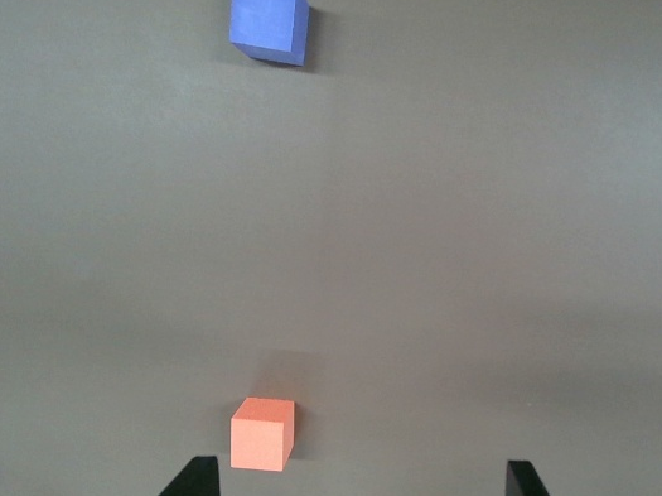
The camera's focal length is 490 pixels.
[request] Reading the photo as a north-up map, which of the orange block located at (264,434) or the purple block located at (269,23) would you reach first when walking in from its northern edge?
A) the orange block B) the purple block
[reply] B
[request] Suppose you tipped the photo onto its side so its top edge faced right. Which of the purple block located at (269,23) or the orange block located at (264,434) would sit nearer the left edge?
A) the orange block B) the purple block
[reply] A
